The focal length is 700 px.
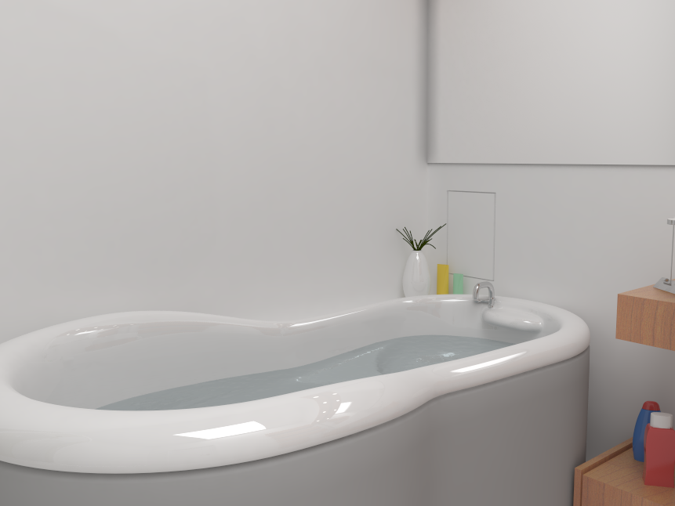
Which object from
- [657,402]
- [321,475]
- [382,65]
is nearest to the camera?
[321,475]

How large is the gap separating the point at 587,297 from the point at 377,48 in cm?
117

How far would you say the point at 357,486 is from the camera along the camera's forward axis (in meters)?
1.29

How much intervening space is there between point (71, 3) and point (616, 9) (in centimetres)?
159

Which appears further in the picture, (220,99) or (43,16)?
(220,99)

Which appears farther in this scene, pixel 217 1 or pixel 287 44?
pixel 287 44

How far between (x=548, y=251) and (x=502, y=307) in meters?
0.25

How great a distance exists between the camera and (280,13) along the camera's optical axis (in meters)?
2.29

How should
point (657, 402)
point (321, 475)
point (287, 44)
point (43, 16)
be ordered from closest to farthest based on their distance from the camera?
point (321, 475) < point (43, 16) < point (657, 402) < point (287, 44)

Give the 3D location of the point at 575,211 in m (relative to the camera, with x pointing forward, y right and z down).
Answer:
(2.31, 0.80, -0.14)

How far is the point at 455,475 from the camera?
1709 millimetres

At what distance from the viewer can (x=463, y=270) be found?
2714mm

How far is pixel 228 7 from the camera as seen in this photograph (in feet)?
7.12

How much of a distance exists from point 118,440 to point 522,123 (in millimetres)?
1803

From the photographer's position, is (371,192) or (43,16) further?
(371,192)

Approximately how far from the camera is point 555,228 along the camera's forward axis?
237cm

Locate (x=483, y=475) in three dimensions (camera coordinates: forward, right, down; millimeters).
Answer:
(1770, 372, 569)

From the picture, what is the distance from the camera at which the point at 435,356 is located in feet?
7.33

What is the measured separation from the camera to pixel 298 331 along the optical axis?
7.04 ft

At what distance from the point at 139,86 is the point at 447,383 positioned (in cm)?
121

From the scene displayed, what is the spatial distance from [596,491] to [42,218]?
5.59 ft

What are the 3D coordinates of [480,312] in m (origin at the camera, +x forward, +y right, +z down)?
(2.48, 0.51, 0.21)

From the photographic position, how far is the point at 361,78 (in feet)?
8.32
